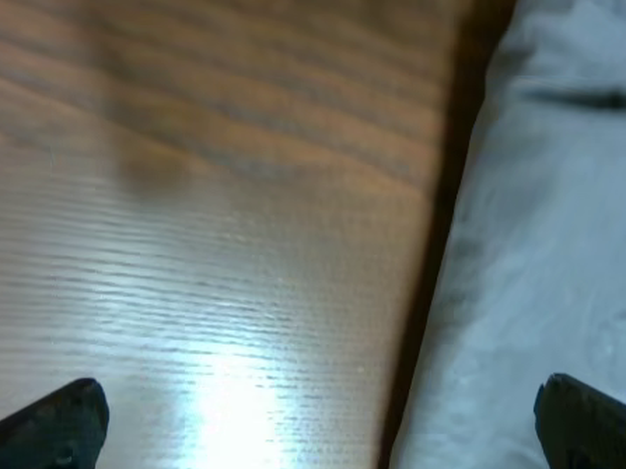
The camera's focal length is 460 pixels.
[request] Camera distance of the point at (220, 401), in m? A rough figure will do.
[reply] 0.20
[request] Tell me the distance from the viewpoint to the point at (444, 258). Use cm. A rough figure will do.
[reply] 19
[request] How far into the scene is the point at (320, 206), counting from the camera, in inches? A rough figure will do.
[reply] 7
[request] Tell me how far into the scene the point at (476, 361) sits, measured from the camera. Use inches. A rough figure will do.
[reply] 8
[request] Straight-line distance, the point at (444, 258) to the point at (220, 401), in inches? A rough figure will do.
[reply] 5
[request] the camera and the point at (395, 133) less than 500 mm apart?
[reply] yes
